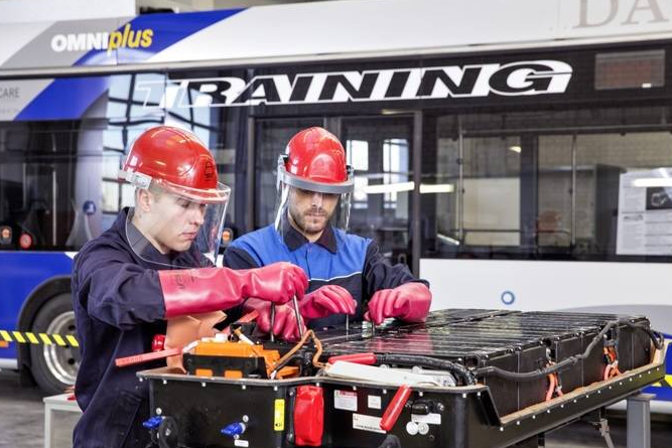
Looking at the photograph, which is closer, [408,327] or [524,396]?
[524,396]

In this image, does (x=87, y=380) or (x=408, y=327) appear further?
(x=408, y=327)

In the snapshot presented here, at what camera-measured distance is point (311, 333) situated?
2.90 meters

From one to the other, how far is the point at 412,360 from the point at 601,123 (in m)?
4.84

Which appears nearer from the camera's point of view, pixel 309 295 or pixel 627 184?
pixel 309 295

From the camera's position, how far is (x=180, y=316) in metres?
2.99

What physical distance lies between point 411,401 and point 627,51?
5061 millimetres

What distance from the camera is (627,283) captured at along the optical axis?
696 cm

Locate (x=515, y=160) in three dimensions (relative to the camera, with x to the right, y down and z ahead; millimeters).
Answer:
(1328, -470, 7402)

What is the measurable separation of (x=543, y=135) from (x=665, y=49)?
40.1 inches

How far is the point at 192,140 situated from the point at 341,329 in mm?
893

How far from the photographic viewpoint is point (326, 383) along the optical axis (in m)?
2.71

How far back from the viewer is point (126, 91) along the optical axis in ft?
27.9

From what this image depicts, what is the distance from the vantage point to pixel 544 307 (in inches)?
282

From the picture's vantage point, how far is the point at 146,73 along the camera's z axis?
8428 mm

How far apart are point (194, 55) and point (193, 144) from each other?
5207 mm

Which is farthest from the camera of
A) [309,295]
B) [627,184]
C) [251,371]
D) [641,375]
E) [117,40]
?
[117,40]

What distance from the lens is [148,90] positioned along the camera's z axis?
8396 millimetres

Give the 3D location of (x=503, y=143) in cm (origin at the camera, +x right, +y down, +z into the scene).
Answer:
(124, -60, 741)

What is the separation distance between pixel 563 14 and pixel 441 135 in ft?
4.07

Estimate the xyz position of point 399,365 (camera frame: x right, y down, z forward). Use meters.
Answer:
(0.17, 0.39, 2.74)

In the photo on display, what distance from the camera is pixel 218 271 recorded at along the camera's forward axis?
2.84m

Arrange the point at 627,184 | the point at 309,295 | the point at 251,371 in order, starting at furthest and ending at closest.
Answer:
the point at 627,184
the point at 309,295
the point at 251,371
